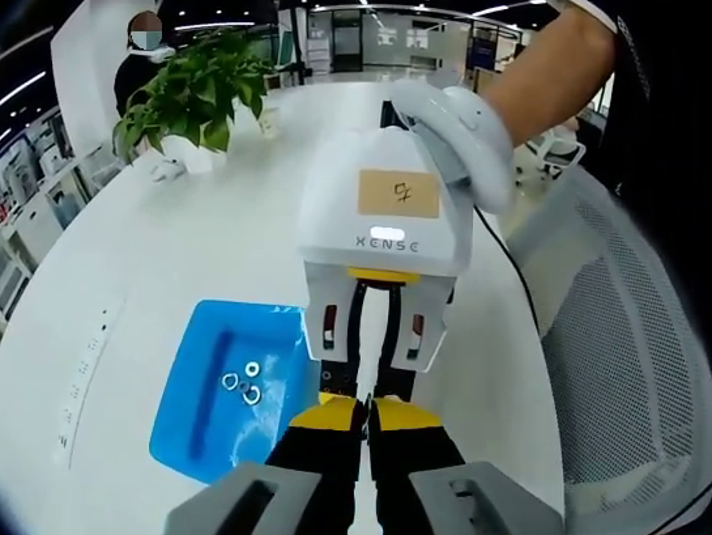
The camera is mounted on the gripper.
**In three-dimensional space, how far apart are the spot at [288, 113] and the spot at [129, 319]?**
approximately 35.6 in

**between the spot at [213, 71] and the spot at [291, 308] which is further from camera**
the spot at [213, 71]

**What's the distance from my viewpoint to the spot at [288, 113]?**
approximately 35.8 in

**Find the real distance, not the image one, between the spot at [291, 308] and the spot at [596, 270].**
approximately 13.7 in

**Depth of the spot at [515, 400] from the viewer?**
approximately 8.5 in

